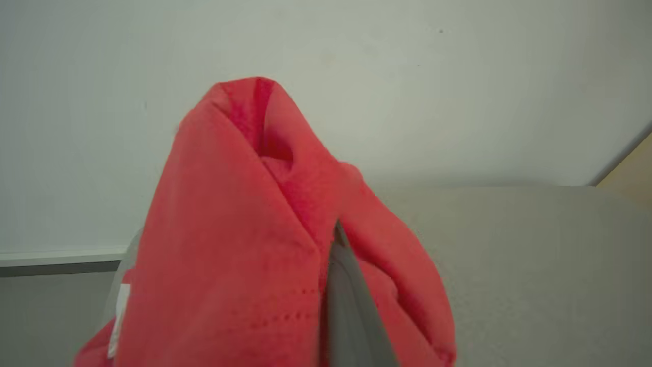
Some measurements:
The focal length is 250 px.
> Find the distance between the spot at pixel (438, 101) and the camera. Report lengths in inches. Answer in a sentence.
From the lens, the spot at pixel (438, 101) is about 16 inches away.
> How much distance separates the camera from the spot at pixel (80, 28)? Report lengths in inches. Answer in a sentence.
From the viewpoint of this photo, the spot at pixel (80, 28) is 10 inches away.
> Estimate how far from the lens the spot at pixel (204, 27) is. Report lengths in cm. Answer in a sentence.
Along the camera's viewing axis, the spot at pixel (204, 27) is 28 centimeters out.
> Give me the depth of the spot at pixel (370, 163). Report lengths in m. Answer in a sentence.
In this image, the depth of the spot at pixel (370, 163) is roughly 0.47 meters.
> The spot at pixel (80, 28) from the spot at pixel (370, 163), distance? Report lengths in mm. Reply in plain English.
Straight-line distance, the spot at pixel (80, 28) to the spot at pixel (370, 163): 439 millimeters.
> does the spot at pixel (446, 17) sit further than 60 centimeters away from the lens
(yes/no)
No
